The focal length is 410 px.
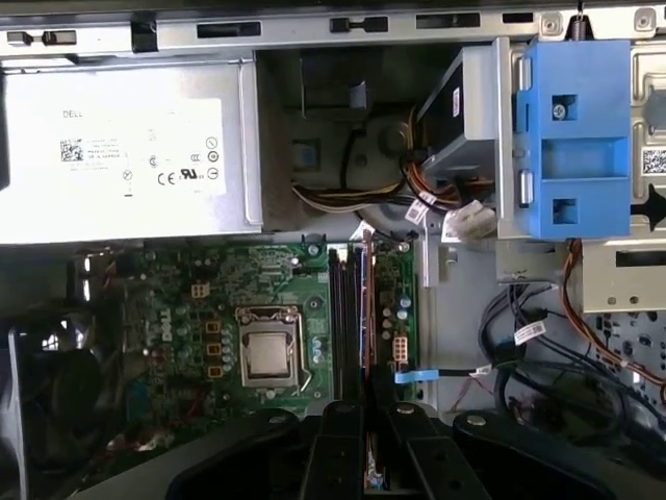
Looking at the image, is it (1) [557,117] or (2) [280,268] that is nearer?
(1) [557,117]

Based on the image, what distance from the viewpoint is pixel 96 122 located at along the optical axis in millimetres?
184

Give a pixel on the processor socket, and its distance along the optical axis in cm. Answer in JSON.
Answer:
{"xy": [270, 353], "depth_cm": 32.9}

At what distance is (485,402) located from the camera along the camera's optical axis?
1.146ft

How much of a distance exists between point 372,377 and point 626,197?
0.433 feet

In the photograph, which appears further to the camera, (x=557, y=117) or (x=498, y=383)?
(x=498, y=383)

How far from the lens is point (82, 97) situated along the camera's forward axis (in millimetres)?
184

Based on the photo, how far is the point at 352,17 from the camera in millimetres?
171

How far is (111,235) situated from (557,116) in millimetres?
205

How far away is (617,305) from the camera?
0.600ft

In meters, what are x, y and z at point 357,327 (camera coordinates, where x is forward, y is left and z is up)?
(0.324, -0.019, -0.058)

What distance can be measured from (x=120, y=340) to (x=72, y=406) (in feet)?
0.190

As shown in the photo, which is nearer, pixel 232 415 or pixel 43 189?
pixel 43 189

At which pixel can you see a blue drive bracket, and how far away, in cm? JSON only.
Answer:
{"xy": [572, 135], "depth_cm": 17.0}

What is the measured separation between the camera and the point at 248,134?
0.184m

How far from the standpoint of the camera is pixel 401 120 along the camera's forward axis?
13.05 inches

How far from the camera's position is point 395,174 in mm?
334

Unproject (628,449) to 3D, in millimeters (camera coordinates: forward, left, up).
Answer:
(281, -204, -135)

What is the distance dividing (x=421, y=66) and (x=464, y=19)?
0.145 feet
